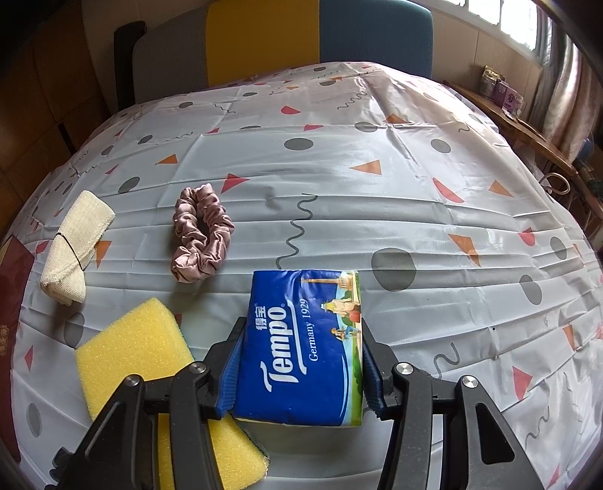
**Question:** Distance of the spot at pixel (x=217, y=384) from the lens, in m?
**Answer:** Approximately 0.070 m.

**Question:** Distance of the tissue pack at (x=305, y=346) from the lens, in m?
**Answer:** Approximately 0.090 m.

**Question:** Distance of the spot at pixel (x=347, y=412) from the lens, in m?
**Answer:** Approximately 0.075 m.

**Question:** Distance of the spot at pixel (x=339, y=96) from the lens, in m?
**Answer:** Approximately 0.294 m.

